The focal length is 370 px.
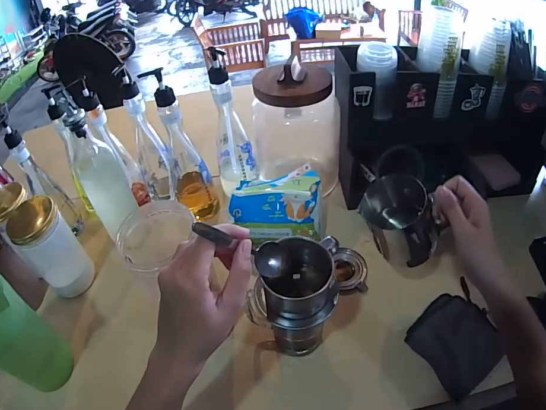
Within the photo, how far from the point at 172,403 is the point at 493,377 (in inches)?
16.40

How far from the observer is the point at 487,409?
847 mm

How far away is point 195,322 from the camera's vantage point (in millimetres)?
264

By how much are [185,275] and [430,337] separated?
0.367 meters

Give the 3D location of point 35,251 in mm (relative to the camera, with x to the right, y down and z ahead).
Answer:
(-374, 69, 485)

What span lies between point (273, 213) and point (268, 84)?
0.199 meters

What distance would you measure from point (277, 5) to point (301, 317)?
17.067 ft

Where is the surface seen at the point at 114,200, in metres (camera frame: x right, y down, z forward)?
(-0.244, -0.009, 0.528)

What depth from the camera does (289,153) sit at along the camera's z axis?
29.16 inches

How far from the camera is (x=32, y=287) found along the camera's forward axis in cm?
55.0

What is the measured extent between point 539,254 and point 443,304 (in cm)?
23.0

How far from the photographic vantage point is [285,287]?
1.266 feet

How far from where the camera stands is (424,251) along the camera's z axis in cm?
41.6

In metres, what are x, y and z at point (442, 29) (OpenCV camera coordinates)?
(0.263, -0.274, 0.475)

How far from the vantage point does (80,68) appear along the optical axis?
3.512 ft

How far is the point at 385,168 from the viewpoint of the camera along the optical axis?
0.627m

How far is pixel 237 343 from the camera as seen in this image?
0.477 metres
